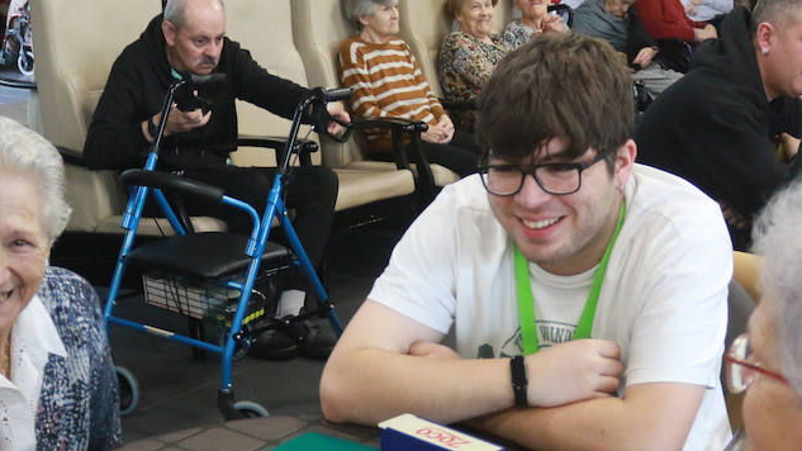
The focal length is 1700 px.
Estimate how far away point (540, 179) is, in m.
1.993
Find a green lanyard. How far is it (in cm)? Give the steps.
Pixel: (527, 290)
Edges: (521, 326), (627, 214)
Apparent span = √((627 - 521)² + (326 - 214)²) = 154 px
True span ≈ 19.1 cm
Distance from the camera = focal length · true span / apparent span = 1700 · 19.1 / 154 = 210.8 cm
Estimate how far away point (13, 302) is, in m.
1.989
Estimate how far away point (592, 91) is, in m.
1.973
